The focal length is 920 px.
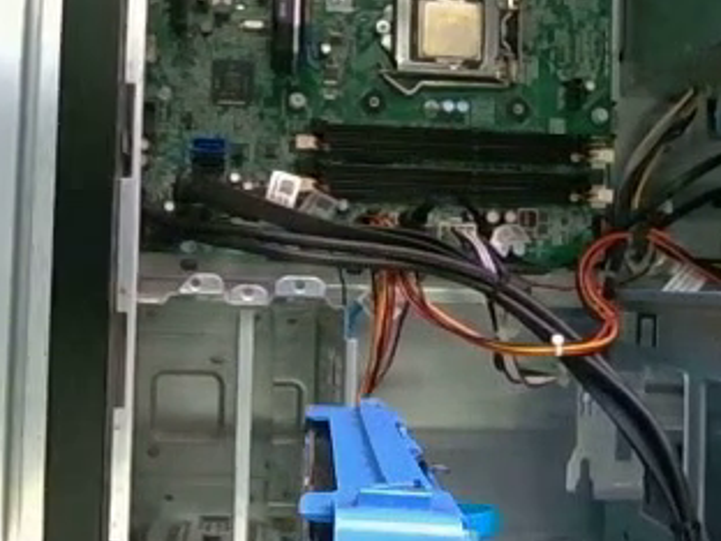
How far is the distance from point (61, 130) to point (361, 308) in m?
0.169

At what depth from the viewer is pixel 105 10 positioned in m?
0.296

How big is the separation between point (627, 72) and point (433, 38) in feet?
0.351

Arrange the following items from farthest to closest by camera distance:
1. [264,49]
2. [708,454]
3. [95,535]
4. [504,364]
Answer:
[264,49], [504,364], [708,454], [95,535]

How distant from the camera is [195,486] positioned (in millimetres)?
464

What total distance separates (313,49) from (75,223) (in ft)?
0.671

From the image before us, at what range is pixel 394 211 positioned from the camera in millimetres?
459

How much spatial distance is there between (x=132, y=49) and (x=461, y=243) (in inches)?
7.65

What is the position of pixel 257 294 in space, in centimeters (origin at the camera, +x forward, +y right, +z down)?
(31.5, -3.6, 0.8)

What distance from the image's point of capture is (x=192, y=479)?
46.4 cm

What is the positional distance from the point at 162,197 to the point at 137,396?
0.338 feet

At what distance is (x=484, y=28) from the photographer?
0.469 m

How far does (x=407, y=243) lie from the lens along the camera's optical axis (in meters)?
0.406

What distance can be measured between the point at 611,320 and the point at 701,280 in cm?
6.4

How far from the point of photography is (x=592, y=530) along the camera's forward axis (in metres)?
0.488

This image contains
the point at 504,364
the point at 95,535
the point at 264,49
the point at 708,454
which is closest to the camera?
the point at 95,535

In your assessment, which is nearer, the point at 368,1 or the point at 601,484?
the point at 601,484

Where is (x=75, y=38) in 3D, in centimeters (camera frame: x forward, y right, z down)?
(29.4, -9.4, -7.6)

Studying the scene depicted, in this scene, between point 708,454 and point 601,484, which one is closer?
point 708,454

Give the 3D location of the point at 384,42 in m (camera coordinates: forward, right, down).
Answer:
(0.465, 0.012, -0.116)

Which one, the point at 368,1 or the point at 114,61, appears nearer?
the point at 114,61

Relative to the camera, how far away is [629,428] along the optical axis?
37.7cm

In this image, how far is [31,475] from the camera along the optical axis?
17.78 inches
